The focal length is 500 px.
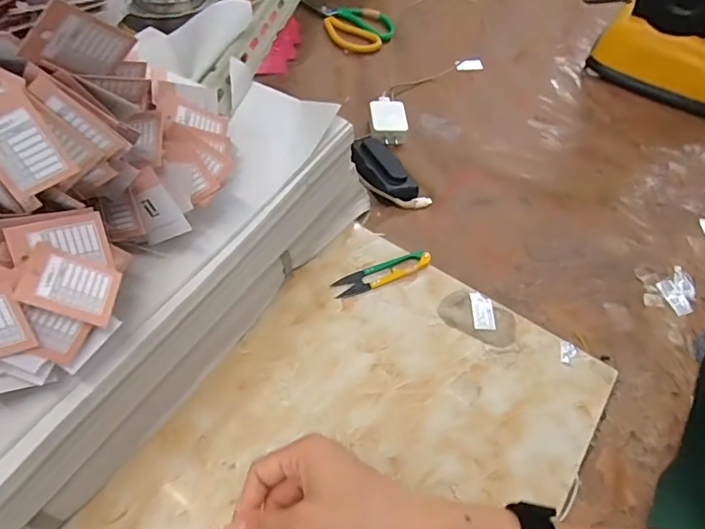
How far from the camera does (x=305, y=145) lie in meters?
0.441

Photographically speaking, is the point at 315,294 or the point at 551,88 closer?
the point at 315,294

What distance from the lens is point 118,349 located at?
34.8 cm

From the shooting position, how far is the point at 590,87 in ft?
2.381

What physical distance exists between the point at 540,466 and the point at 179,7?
2.116ft

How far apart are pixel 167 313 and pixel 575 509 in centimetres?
35.2

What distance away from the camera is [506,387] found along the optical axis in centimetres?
43.9

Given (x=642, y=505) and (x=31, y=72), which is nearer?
(x=31, y=72)

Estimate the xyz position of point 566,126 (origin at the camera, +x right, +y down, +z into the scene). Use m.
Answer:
(0.298, -0.191, 0.679)

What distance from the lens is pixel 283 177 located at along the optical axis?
1.397 feet

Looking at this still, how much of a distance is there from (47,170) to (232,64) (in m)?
0.237

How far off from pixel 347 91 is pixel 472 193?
0.253 meters

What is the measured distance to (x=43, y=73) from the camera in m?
0.268

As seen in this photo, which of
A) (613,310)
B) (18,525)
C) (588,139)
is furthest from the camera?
(588,139)

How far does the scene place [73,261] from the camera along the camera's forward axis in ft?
1.009

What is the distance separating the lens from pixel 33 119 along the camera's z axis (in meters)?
0.271

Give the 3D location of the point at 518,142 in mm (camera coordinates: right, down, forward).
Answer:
(220, -161, 651)

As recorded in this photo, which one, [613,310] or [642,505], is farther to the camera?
[613,310]

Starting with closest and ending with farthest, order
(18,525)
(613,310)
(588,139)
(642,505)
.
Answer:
(18,525)
(642,505)
(613,310)
(588,139)

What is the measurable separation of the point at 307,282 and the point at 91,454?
228 millimetres

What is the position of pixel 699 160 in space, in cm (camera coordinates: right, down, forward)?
(46.0, -13.8, 64.2)

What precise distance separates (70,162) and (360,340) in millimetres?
276

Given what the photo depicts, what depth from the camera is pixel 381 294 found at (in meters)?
0.491
